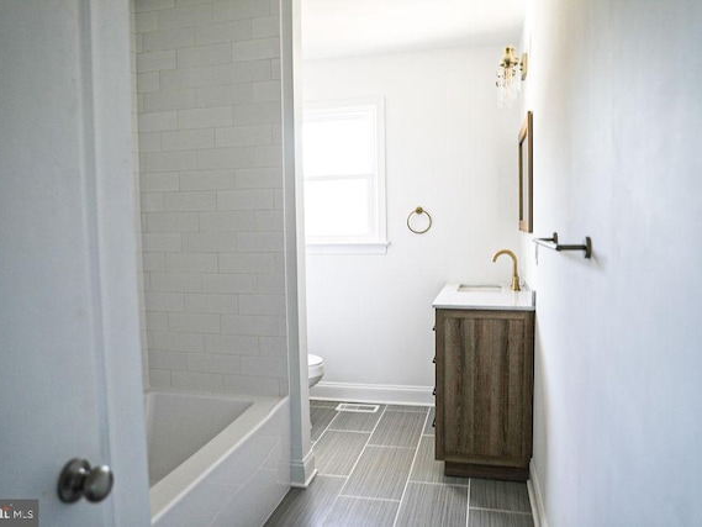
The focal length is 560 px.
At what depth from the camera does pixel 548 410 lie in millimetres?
2163

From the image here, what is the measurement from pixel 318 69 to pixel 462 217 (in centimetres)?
152

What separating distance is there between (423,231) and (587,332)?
2.65 meters

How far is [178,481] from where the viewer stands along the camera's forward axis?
75.9 inches

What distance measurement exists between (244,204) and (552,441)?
1.72 m

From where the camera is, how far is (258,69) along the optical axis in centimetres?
267

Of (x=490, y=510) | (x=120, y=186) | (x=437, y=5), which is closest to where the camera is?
(x=120, y=186)

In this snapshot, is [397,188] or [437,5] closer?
[437,5]

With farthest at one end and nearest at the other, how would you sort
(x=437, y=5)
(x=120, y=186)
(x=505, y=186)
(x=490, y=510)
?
(x=505, y=186) > (x=437, y=5) > (x=490, y=510) > (x=120, y=186)

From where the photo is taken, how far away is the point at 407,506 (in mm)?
2584

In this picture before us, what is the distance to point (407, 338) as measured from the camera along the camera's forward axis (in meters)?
4.06

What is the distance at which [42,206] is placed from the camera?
2.69 ft

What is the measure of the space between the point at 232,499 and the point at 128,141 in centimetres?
162

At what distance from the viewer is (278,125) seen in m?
2.67

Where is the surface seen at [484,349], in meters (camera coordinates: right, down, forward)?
(0.67, 0.44, 2.80)

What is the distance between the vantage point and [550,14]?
201 centimetres

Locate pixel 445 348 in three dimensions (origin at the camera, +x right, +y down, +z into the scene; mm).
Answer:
(484, 434, 2833)

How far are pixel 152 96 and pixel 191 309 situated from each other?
43.3 inches

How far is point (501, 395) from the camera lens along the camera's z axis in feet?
9.15

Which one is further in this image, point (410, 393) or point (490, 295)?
point (410, 393)

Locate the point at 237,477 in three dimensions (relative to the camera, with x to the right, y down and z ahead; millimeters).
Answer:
(-452, 849, 2206)

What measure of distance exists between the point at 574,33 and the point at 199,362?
7.35 ft

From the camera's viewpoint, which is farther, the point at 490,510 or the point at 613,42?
the point at 490,510
